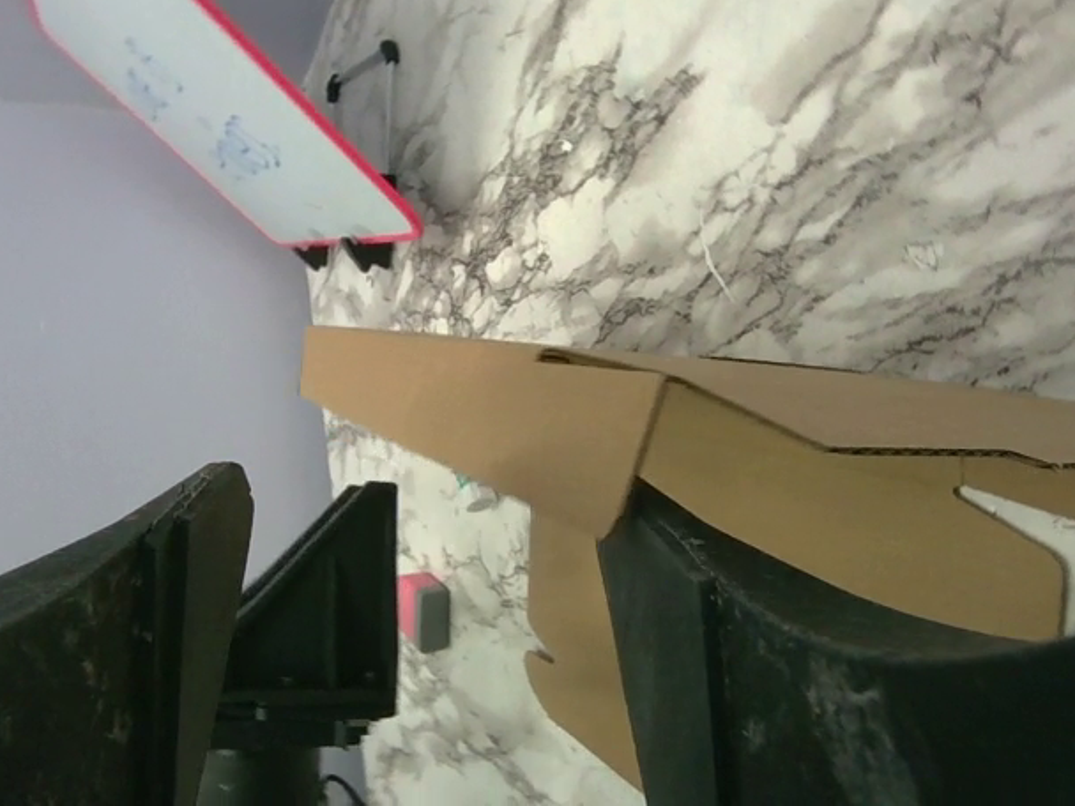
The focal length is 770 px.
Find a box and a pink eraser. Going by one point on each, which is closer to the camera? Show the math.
Box: at (449, 395), depth ≈ 18.0 cm
Pink eraser: at (423, 601), depth ≈ 51.2 cm
Compare the depths: 18.0 < 51.2
Closer: box
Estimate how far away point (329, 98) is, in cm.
69.4
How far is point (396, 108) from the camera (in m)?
0.570
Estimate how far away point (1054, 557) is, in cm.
19.0
